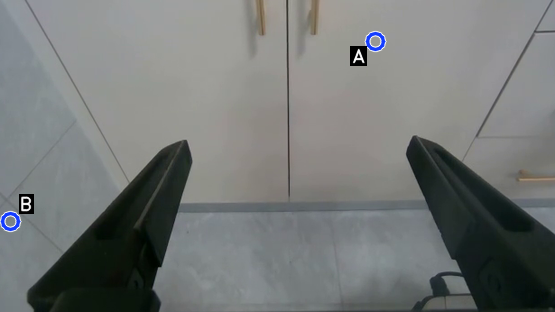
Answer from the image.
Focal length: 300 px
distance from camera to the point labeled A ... 47.9 cm
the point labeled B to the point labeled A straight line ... 63.0 cm
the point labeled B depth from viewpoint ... 42.4 cm
